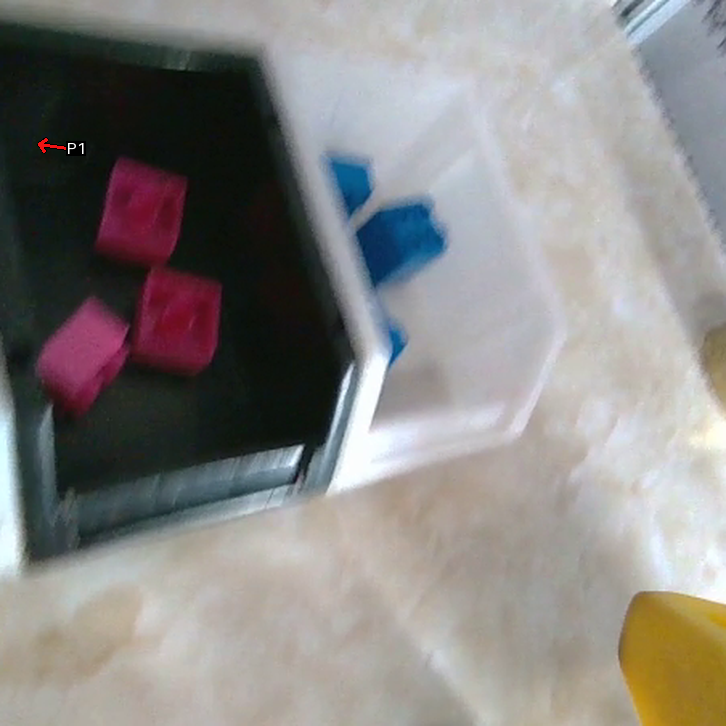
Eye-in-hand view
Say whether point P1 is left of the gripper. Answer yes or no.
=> Yes
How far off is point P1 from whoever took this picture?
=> 10.3 inches
